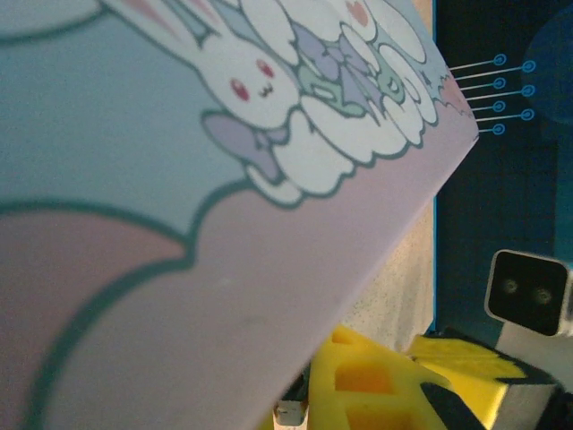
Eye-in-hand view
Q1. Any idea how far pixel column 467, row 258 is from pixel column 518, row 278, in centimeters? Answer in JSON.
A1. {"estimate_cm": 46.1}

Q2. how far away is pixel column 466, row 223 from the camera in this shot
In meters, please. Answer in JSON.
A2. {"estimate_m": 0.612}

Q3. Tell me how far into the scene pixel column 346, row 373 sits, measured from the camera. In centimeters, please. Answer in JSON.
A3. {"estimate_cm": 6.9}

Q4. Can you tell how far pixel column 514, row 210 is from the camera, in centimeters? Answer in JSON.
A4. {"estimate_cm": 56.9}

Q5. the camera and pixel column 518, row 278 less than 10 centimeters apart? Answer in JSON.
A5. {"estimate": false}

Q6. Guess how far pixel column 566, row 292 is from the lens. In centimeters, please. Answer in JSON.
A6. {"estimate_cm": 18.1}

